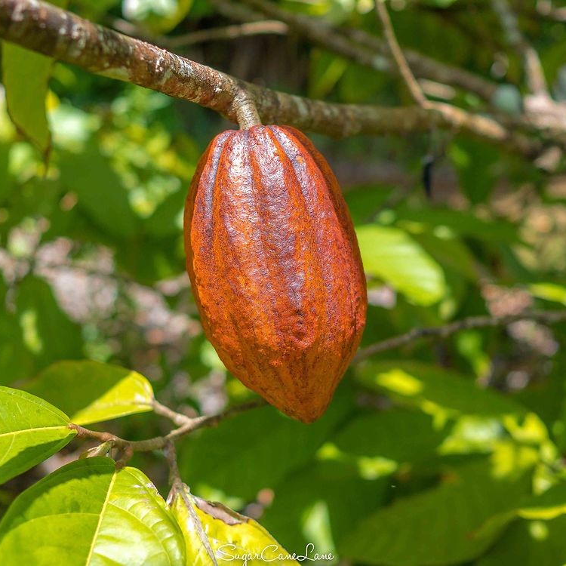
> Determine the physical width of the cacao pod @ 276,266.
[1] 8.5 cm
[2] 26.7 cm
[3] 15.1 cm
1
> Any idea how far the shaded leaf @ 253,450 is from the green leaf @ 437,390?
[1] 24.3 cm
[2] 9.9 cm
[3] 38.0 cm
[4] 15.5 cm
4
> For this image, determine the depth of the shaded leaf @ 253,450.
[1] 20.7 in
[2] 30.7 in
2
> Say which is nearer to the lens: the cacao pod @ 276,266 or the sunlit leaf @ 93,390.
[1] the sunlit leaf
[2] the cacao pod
2
